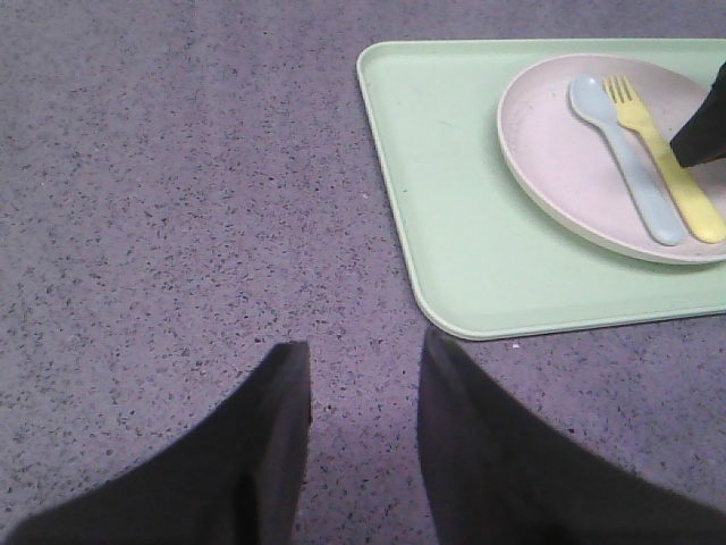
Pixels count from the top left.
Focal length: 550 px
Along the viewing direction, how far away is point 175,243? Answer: 33.1cm
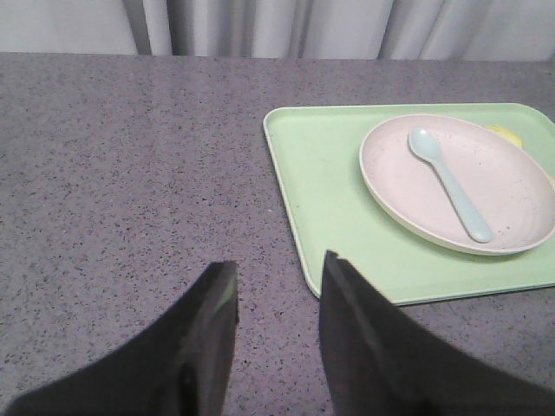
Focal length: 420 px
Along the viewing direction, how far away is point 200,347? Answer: 7.8cm
